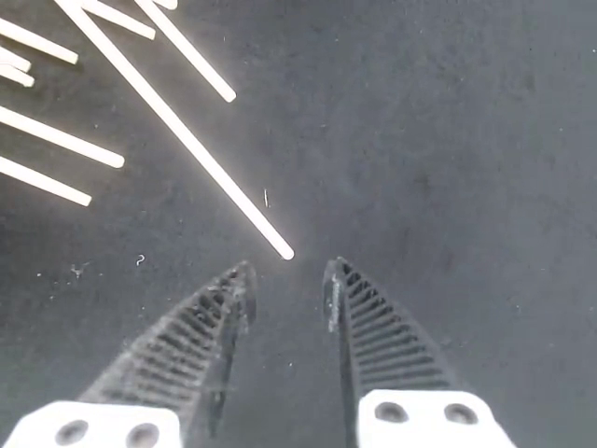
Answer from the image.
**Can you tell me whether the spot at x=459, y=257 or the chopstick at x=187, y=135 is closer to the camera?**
The chopstick at x=187, y=135

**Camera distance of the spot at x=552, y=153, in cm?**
About 25.7 cm

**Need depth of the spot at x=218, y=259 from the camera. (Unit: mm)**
About 203 mm

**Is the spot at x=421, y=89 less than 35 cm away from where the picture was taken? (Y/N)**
Y

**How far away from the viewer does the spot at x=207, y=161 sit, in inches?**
About 7.9 in

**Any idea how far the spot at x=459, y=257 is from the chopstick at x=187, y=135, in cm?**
About 16.1 cm

